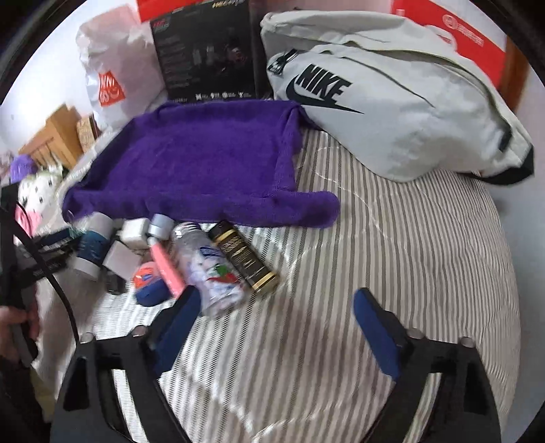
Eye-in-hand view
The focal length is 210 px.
Estimate how far from the lens the spot at pixel (251, 115) is.
(A) 11.4 inches (B) 18.0 inches (C) 28.6 inches
Answer:
(A) 11.4 inches
what is distance of the spot at pixel (340, 79) to the camera
(A) 7.6 inches (B) 4.6 inches (C) 12.6 inches
Answer:
(A) 7.6 inches
What distance is the spot at pixel (324, 399) from the camera at?
(A) 4.7 inches (B) 9.7 inches (C) 19.9 inches
Answer:
(A) 4.7 inches
